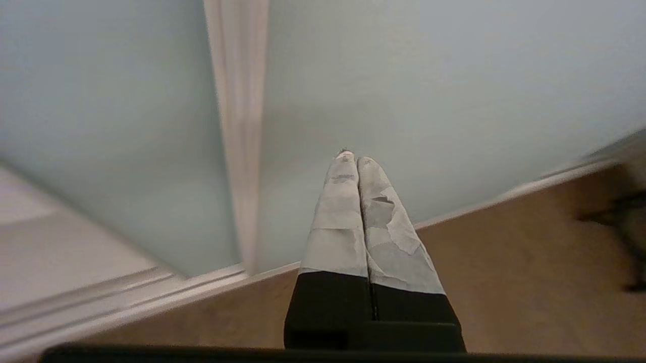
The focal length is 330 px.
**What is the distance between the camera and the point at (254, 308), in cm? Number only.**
95.5

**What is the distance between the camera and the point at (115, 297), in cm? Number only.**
80.4

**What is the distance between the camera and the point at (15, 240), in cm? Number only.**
78.6

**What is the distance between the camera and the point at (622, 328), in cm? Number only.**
125.0

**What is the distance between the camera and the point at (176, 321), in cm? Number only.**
88.5

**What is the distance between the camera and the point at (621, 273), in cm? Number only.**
137.7

